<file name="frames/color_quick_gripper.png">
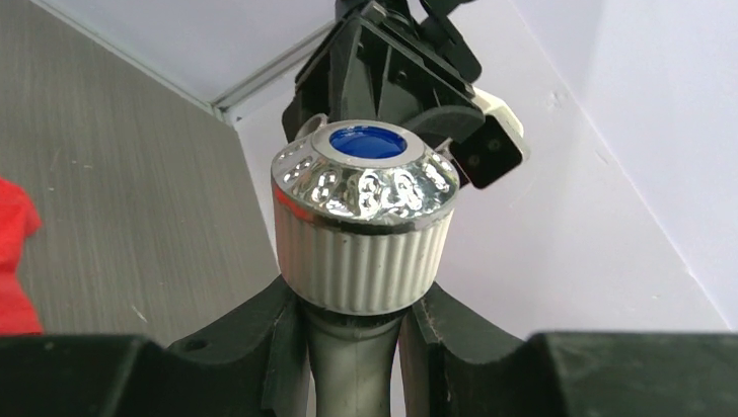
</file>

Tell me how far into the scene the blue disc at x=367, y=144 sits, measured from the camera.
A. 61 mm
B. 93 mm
B
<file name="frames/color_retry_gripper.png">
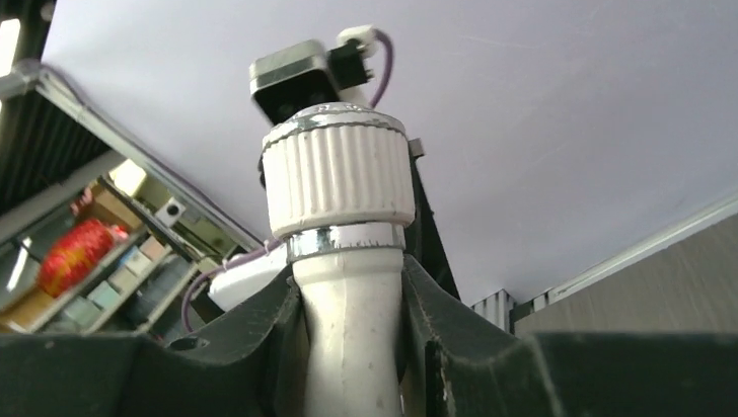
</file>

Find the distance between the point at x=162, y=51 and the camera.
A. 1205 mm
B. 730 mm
B
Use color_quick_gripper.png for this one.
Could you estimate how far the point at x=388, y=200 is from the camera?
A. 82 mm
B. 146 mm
A
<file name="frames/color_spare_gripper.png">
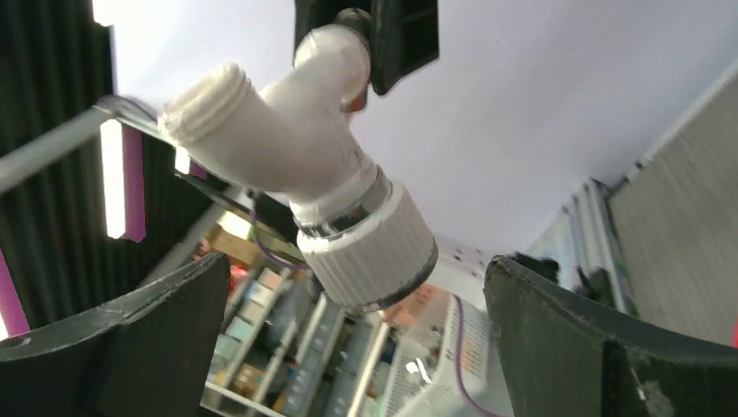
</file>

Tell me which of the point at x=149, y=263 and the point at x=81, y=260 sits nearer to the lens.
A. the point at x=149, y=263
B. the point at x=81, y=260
B
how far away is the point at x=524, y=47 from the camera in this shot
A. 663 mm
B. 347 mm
A
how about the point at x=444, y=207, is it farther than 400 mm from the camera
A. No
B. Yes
B
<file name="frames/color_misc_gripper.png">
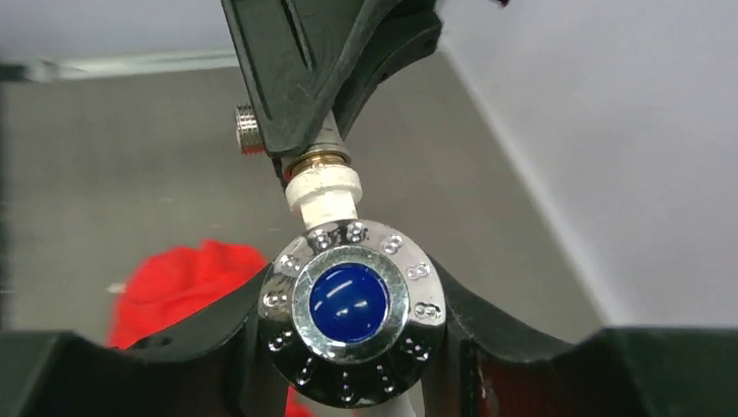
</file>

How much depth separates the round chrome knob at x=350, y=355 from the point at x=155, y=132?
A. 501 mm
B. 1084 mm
A
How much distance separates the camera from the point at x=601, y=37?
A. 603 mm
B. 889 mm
A
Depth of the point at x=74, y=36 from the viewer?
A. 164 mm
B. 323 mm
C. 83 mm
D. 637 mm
D
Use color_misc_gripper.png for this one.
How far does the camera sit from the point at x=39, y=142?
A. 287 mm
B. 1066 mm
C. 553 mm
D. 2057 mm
C
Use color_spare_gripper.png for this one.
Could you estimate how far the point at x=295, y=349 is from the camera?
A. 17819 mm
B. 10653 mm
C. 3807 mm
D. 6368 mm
C
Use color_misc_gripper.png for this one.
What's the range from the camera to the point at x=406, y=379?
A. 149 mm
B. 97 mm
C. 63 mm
B
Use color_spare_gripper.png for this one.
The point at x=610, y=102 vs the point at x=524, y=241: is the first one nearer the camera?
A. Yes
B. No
A
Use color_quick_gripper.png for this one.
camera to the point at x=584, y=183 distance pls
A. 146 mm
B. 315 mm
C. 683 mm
C
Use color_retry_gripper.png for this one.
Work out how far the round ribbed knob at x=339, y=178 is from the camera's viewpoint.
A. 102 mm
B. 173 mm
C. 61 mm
A
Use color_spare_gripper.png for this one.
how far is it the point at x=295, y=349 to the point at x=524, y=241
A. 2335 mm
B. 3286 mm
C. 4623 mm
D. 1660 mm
B
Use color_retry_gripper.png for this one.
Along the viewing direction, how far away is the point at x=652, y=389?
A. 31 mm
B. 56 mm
A
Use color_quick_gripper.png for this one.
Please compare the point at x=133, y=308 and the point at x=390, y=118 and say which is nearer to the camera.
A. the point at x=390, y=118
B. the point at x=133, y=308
A
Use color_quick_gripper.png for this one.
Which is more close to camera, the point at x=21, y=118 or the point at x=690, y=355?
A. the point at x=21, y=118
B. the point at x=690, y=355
B
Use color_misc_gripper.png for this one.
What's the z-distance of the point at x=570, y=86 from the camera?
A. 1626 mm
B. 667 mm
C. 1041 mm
B
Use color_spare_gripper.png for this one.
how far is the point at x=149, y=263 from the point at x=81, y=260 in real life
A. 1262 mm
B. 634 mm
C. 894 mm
C
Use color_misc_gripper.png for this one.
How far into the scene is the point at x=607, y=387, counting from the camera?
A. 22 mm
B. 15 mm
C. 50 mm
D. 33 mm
D
